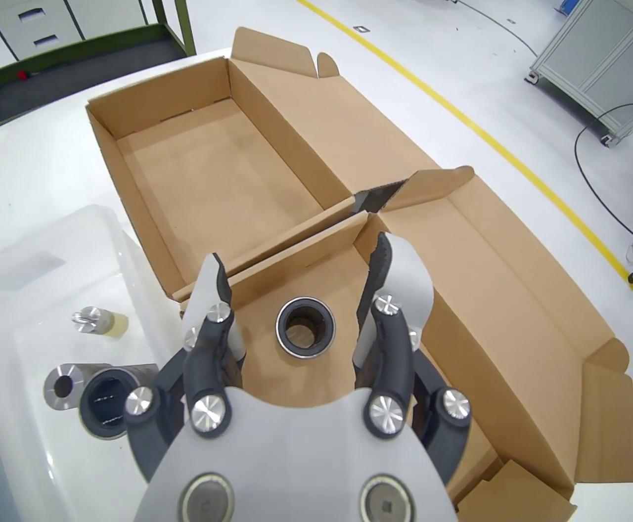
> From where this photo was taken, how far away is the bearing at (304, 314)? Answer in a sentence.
Looking through the camera, the bearing at (304, 314) is about 0.23 m away.
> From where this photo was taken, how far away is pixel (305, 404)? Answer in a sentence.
Looking through the camera, pixel (305, 404) is about 0.24 m away.
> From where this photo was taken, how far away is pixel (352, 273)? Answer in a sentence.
Looking through the camera, pixel (352, 273) is about 0.30 m away.
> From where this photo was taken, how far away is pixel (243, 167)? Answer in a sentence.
Looking through the camera, pixel (243, 167) is about 0.35 m away.
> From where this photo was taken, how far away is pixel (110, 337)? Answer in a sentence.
Looking through the camera, pixel (110, 337) is about 0.25 m away.
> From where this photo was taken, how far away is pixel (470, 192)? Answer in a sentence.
Looking through the camera, pixel (470, 192) is about 0.37 m away.
